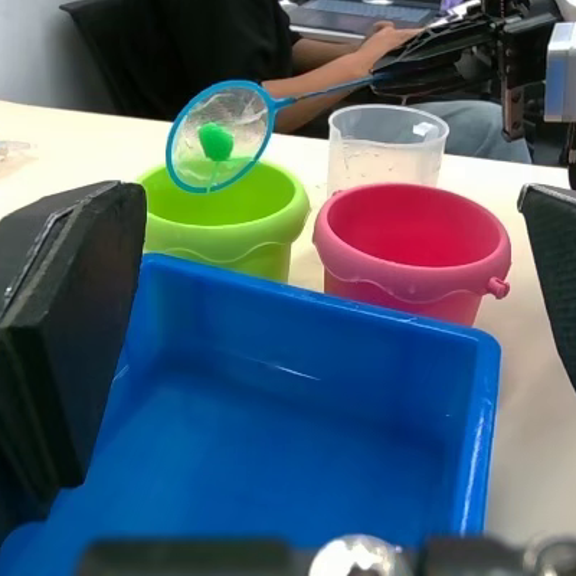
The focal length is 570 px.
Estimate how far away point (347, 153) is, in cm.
37.0
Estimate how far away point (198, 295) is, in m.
0.30
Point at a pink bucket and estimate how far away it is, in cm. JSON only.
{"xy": [408, 248], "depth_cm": 37.4}
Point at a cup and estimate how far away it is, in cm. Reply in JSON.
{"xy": [379, 159], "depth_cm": 36.3}
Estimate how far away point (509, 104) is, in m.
0.34
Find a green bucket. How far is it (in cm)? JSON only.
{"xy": [241, 226], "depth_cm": 31.9}
